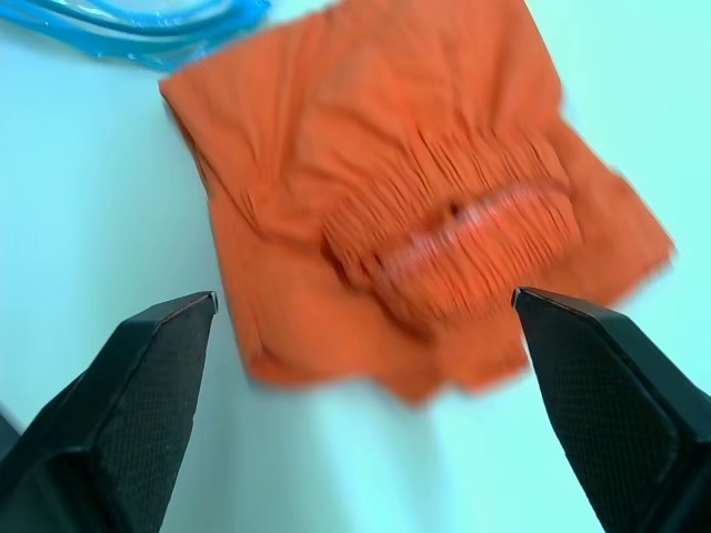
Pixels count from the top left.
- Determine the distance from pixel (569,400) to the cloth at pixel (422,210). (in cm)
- approximately 10.5cm
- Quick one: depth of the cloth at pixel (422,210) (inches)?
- approximately 6.8in
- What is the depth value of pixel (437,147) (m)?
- approximately 0.179m
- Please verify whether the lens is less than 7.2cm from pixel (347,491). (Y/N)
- N
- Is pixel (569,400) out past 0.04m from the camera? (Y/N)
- Y
